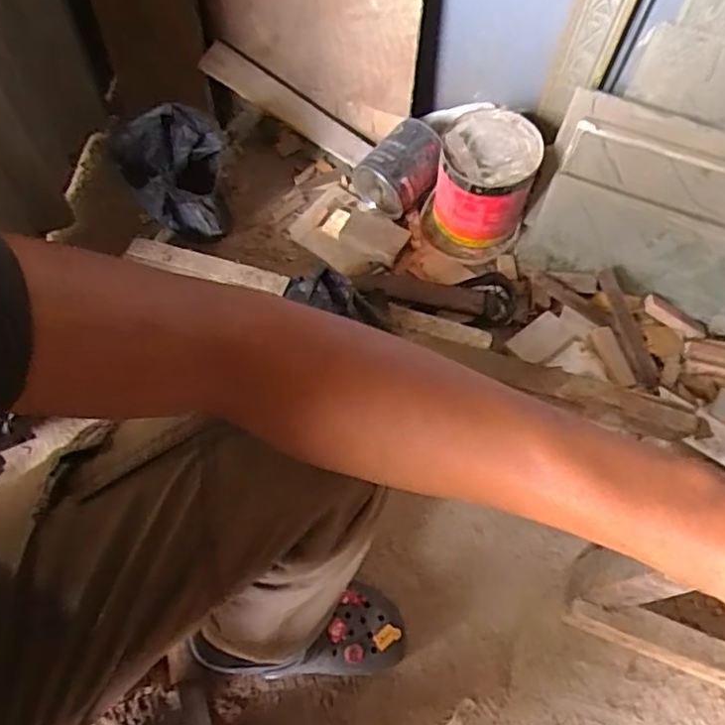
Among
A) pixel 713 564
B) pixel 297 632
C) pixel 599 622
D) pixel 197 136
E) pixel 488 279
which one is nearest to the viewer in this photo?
pixel 713 564

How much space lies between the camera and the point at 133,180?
859 mm

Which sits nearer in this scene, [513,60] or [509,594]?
[509,594]

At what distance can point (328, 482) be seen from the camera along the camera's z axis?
1.118 feet

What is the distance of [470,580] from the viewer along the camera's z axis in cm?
79.4

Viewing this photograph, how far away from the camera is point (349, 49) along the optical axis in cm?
100.3

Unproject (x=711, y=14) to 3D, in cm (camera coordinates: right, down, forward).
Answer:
(45.6, -45.4, 79.8)

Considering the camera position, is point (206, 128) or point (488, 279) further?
point (488, 279)

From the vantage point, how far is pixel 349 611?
73.1 centimetres

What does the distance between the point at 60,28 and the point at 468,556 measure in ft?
3.69

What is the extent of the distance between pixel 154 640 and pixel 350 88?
0.95 metres

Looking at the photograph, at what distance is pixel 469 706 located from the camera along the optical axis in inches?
28.62

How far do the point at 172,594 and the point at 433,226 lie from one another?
785 millimetres

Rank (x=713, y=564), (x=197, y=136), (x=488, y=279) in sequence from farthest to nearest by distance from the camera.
(x=488, y=279)
(x=197, y=136)
(x=713, y=564)

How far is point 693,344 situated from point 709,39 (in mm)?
420

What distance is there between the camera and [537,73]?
3.182 ft

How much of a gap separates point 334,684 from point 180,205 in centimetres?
66.5

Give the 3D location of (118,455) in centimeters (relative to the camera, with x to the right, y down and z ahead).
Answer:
(-14.9, 5.7, 36.8)

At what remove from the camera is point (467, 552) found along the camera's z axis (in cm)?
81.1

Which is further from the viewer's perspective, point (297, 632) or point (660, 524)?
point (297, 632)

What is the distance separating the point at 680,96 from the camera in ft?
2.86

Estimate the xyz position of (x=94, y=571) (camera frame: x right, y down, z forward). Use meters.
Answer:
(-0.163, 0.127, 0.366)

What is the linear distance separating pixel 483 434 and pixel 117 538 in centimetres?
23.1
